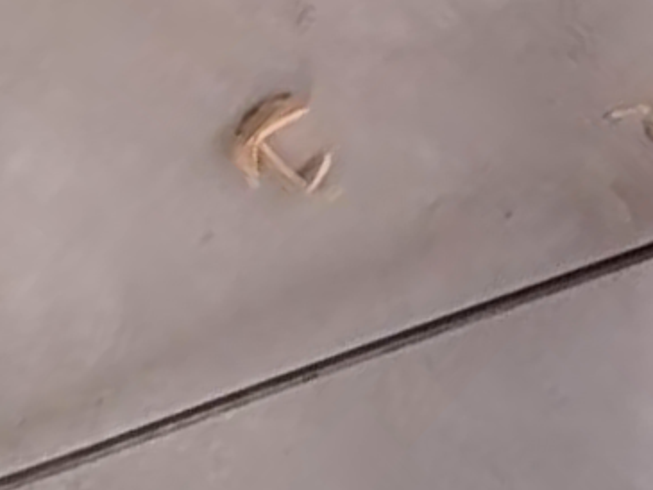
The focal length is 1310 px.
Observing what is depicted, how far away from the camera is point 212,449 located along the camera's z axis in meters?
0.673

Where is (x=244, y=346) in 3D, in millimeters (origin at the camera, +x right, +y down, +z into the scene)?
(-42, 51, 675)

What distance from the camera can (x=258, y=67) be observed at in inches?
27.40

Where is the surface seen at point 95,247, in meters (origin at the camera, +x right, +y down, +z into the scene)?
(-0.121, 0.001, 0.687)

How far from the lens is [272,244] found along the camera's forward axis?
688mm

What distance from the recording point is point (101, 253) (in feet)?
2.253

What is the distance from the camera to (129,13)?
2.305 feet

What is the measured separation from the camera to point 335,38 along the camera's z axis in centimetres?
69.8

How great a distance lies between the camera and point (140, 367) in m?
0.674

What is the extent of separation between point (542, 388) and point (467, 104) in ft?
0.509

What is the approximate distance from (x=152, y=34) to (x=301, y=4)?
0.269 ft

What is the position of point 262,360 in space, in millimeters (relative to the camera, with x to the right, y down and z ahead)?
(-33, 58, 673)

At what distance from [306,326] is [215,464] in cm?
8.3

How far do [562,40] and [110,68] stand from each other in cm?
24.7

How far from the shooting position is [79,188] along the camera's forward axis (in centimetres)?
69.2

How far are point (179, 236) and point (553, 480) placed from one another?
9.09 inches

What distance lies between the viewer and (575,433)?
0.696 metres

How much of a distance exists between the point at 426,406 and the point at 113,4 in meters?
0.272
